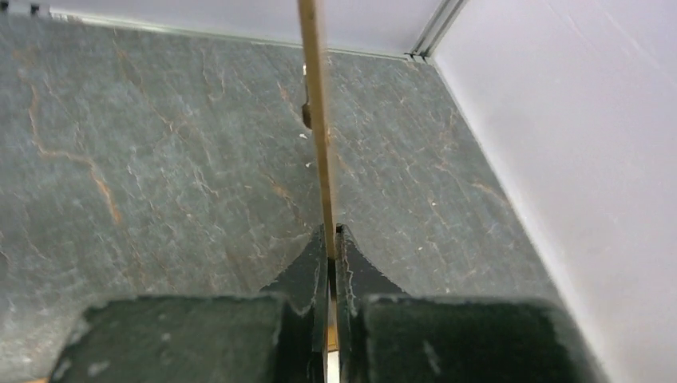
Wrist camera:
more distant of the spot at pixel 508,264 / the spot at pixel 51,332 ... the spot at pixel 508,264
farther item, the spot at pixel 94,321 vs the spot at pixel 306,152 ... the spot at pixel 306,152
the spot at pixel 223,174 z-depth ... 39.5 cm
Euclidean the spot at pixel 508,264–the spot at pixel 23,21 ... 68.5 cm
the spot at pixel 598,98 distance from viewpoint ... 45.7 cm
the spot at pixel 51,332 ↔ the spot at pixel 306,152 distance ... 30.9 cm
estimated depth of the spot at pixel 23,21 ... 40.7 cm
